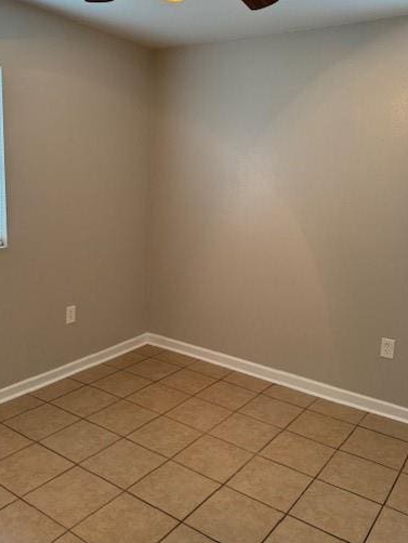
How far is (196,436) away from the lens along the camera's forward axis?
8.78ft

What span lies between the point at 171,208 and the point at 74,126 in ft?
3.20

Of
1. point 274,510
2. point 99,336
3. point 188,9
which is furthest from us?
point 99,336

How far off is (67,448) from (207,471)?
28.8 inches

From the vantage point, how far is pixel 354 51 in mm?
2823

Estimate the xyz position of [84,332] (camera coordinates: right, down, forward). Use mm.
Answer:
(-850, 435, 3477)

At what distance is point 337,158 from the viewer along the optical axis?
296cm

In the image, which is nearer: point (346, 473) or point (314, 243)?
point (346, 473)

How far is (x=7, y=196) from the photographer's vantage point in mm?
2808

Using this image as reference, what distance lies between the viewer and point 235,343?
3.57 metres

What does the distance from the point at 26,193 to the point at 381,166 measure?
2109 mm

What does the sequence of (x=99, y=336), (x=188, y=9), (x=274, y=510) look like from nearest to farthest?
(x=274, y=510)
(x=188, y=9)
(x=99, y=336)

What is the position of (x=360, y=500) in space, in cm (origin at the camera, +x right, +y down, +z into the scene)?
(70, 102, 221)

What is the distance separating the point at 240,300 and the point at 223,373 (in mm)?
543

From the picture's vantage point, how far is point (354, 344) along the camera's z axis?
120 inches

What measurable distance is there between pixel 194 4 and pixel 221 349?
230cm

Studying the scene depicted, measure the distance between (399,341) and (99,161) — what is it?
2270 mm

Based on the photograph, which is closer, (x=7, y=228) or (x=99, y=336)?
(x=7, y=228)

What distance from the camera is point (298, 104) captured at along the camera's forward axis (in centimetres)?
306

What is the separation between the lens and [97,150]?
3324 millimetres

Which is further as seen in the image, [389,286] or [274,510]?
[389,286]

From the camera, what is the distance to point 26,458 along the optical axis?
7.91ft

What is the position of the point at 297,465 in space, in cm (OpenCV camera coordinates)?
(46, 97, 245)
